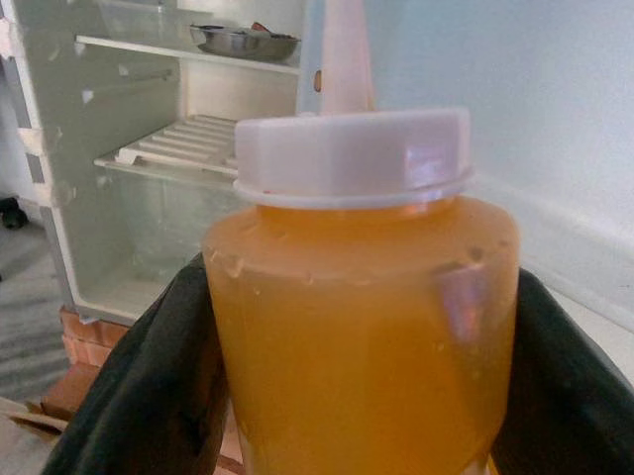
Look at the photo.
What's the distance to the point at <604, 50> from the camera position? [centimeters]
about 19.2 cm
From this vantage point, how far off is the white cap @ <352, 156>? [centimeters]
about 5.7 cm
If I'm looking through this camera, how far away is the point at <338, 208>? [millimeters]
about 58 mm
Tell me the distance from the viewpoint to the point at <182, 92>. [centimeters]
about 77.6 cm
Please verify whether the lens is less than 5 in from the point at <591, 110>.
no
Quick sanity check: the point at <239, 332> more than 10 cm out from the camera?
no
